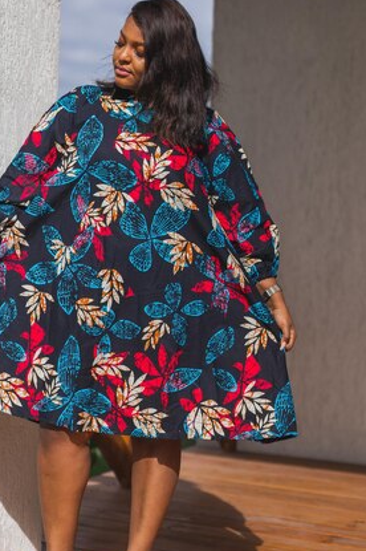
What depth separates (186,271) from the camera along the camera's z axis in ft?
8.48

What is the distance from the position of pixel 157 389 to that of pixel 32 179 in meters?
0.57

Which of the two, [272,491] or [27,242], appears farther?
[272,491]

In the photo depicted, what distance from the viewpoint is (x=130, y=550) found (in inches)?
103

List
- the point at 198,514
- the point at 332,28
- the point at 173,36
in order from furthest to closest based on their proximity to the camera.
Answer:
1. the point at 332,28
2. the point at 198,514
3. the point at 173,36

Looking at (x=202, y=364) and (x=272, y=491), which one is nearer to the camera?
(x=202, y=364)

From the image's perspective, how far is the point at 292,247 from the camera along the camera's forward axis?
5.23 meters

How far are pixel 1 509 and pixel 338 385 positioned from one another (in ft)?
7.98

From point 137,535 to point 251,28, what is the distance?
324 centimetres

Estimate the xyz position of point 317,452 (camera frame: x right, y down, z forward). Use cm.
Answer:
(62, 81, 518)

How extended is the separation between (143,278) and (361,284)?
2.70 meters

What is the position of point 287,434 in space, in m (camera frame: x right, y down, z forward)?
(0.24, 0.37, 2.61)

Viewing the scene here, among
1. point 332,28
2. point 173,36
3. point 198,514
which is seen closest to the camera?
point 173,36

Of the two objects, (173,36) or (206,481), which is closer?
(173,36)

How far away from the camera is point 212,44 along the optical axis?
5415mm

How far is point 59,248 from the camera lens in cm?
260

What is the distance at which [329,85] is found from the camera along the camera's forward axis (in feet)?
16.9

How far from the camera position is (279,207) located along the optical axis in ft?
17.2

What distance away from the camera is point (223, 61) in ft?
17.6

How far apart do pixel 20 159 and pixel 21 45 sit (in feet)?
1.80

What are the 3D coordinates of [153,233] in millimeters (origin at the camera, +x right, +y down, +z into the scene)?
(-68, -96, 2566)

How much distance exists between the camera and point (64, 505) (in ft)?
8.56

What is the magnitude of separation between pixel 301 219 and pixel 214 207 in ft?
8.22
